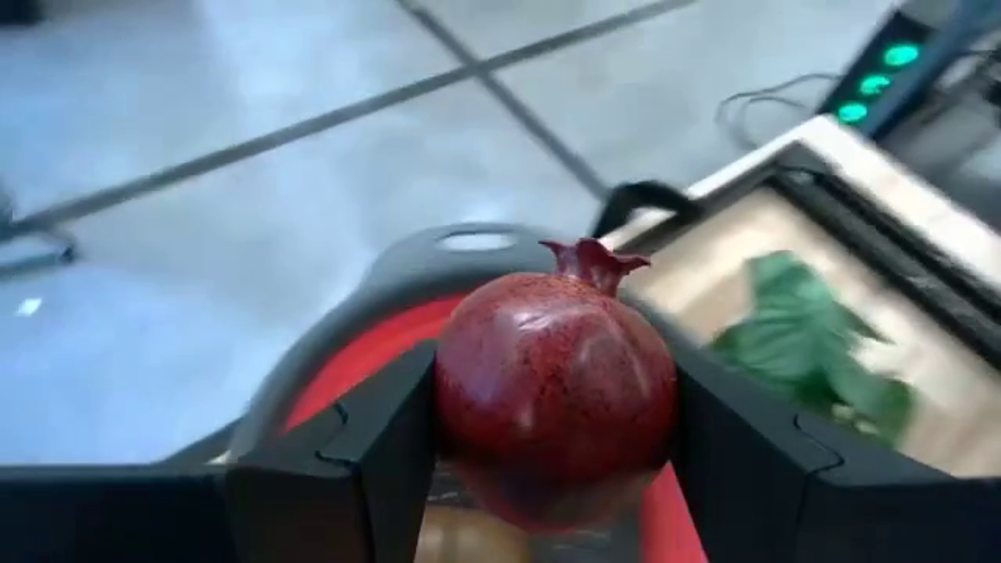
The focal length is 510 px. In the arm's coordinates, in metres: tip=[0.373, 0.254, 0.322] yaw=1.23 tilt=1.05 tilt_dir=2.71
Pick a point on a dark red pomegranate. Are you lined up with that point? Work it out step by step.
Dark red pomegranate: pixel (557, 390)
Going straight down, the gripper lands at: (550, 374)
Gap right in the image ≈ -0.004 m
Gap up in the image ≈ -0.015 m
Image right, in the arm's axes = (cos(yaw), sin(yaw)) = (cos(1.23), sin(1.23)) = (0.334, 0.942)
Image up, in the arm's axes = (-sin(yaw), cos(yaw)) = (-0.942, 0.334)
Move = gap right · image right + gap up · image up = -0.004 · (0.334, 0.942) + (-0.015) · (-0.942, 0.334) = (0.013, -0.009) m
Goal = tip + move = (0.373, 0.254) + (0.013, -0.009) = (0.386, 0.245) m
Distance to move = √(0.013² + (-0.009)²) = 0.016 m
Lined up (within 0.02 m)? 0.016 < 0.02, so yes
